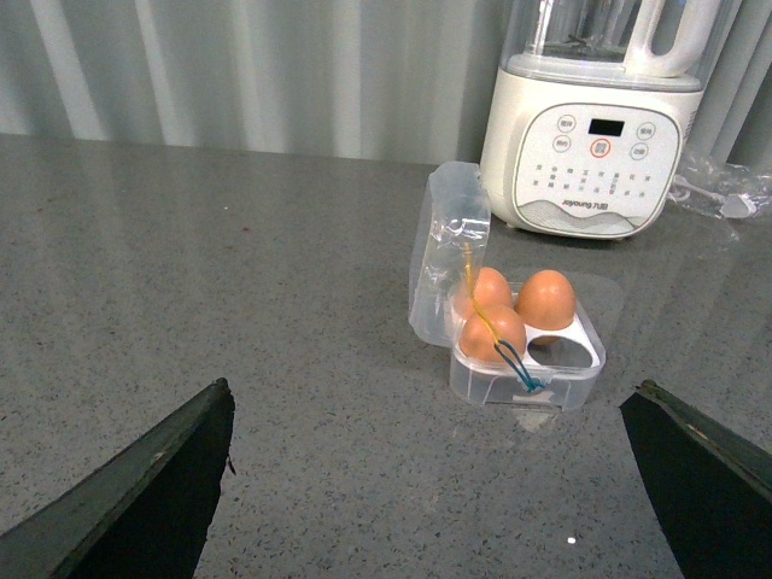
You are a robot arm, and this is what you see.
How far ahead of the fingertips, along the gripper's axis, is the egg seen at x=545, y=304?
~212 mm
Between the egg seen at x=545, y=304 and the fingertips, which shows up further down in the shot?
the fingertips
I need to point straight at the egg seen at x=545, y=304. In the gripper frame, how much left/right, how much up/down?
right by 104 mm, down by 104 mm
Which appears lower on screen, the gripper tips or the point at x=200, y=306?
the gripper tips
